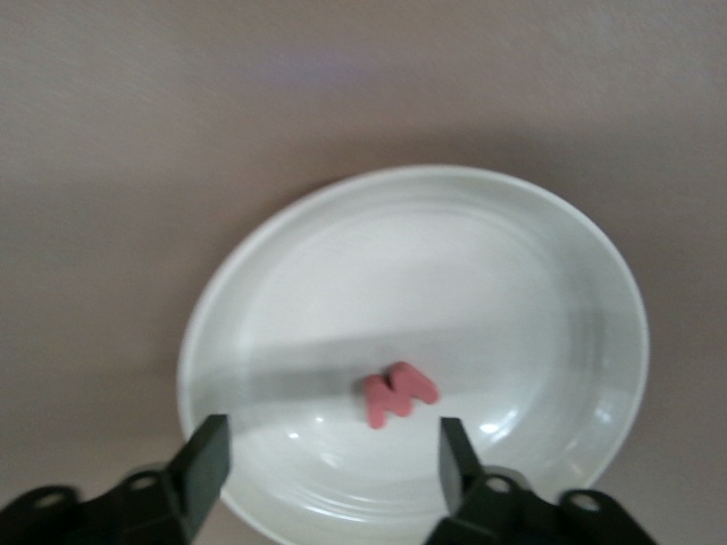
**The beige plate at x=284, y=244 within 5 centimeters of the fingers' ends?**
No

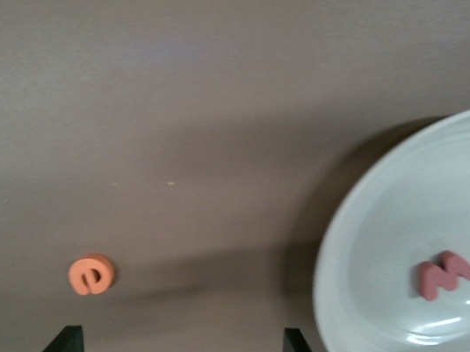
**The glossy beige plate at x=365, y=290 within 8.1 centimeters of the fingers' ends?**
No

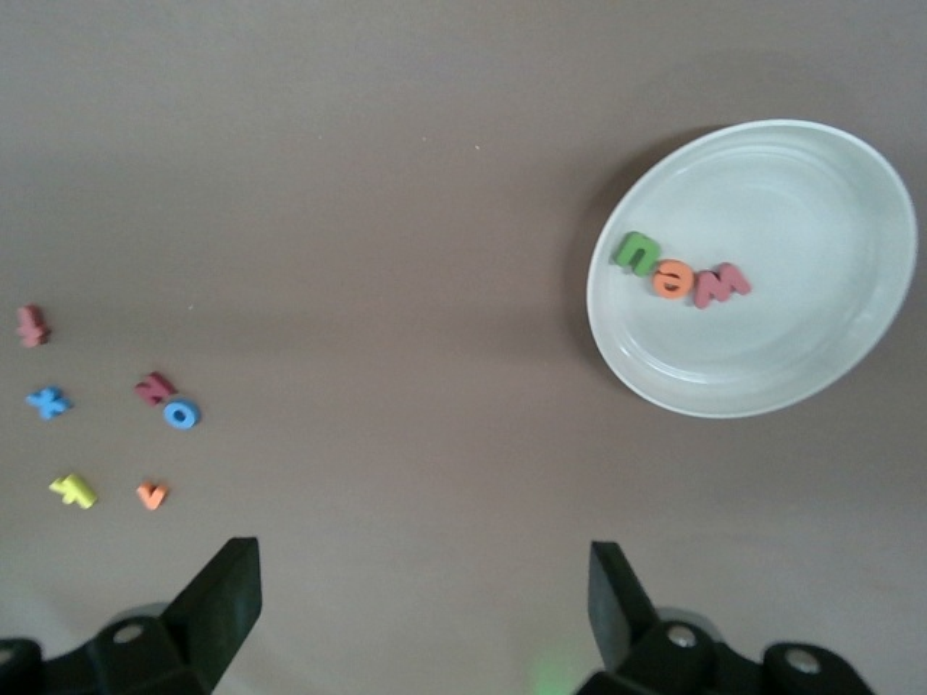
**The beige plate at x=811, y=362 within 50 centimeters of the fingers' ends?**
Yes

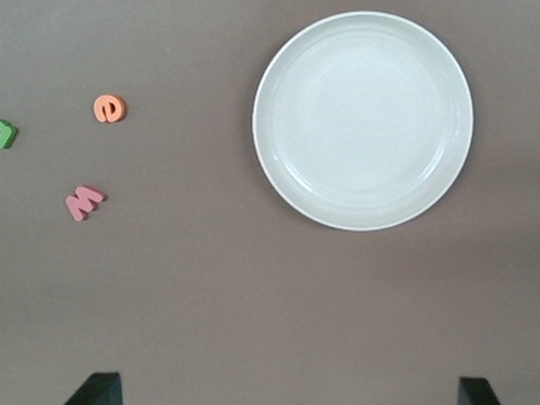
**The beige plate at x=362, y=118 within 24 centimeters of the fingers' ends?**
No

